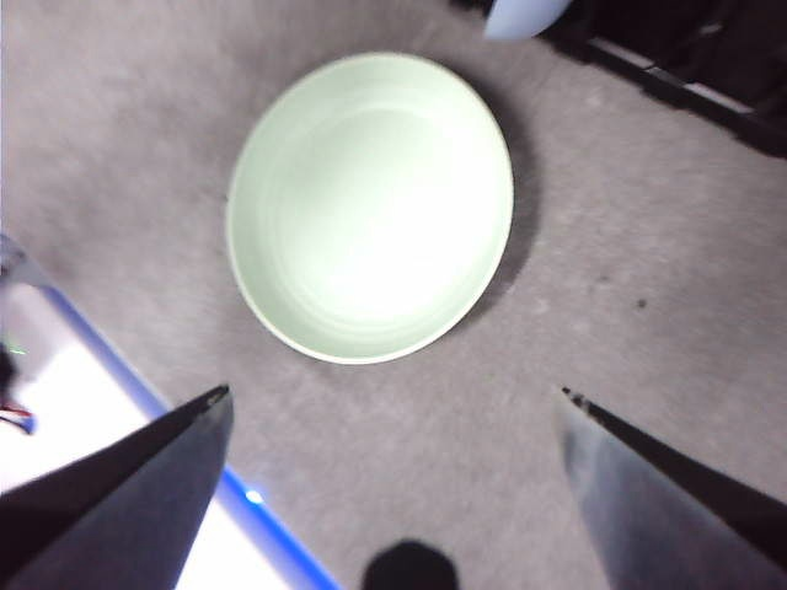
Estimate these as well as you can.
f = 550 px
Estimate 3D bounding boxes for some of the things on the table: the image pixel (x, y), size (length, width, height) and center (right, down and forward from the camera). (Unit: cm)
- light green plate: [369, 208], [19.4, 18.6, 2.6], [-1.8, -5.5, 36.2] cm

